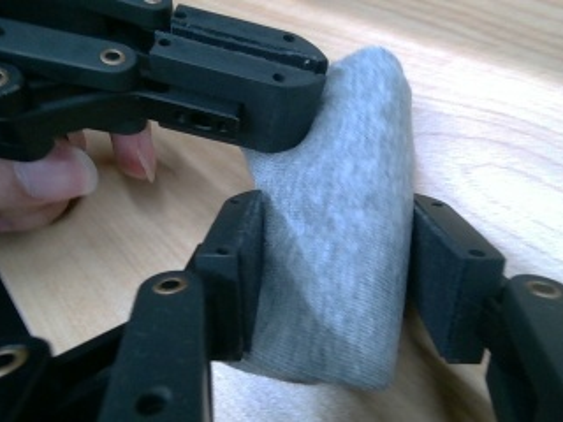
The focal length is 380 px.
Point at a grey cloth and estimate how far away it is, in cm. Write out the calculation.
Location: (335, 183)
Edge pixels: (322, 381), (332, 66)
Apparent span = sqrt((332 - 322)^2 + (381 - 66)^2) = 315 px
Physical span: about 7.2 cm
Depth = focal length * physical span / apparent span = 380 * 7.2 / 315 = 8.7 cm
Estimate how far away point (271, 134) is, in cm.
9.6
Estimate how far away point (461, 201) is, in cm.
11.0
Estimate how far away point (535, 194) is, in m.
0.104
